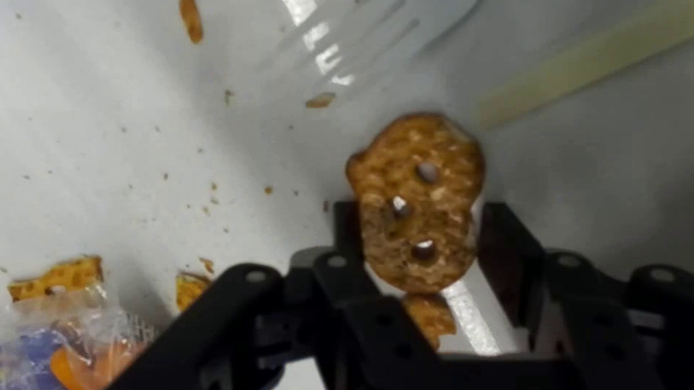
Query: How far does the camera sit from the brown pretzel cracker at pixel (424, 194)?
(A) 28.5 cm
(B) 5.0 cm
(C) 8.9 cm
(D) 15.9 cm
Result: (D)
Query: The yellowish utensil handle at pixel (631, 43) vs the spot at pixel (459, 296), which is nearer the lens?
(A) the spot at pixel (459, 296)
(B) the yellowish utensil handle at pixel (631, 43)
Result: (B)
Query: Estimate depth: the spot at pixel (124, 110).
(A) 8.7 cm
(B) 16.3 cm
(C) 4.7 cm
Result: (B)
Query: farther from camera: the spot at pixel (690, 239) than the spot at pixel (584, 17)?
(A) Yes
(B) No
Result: (A)
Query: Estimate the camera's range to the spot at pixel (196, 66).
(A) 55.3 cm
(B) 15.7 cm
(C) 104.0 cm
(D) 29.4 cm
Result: (B)
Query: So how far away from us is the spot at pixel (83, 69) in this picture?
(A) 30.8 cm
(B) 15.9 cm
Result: (B)
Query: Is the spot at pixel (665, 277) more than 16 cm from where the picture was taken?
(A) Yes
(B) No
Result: (B)
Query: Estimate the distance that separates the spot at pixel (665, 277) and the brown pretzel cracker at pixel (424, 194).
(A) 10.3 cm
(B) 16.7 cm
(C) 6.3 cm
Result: (C)
